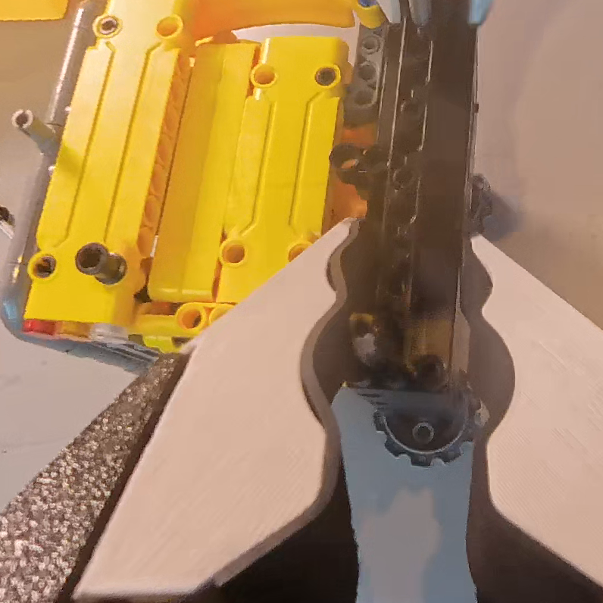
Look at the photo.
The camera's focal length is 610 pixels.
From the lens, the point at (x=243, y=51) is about 16.6 centimetres away.
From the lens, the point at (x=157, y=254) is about 15.5 centimetres away.
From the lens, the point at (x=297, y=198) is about 15.0 centimetres away.
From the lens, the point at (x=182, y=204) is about 15.7 centimetres away.
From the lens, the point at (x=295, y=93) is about 15.7 centimetres away.
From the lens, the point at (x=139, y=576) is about 6.9 centimetres away.
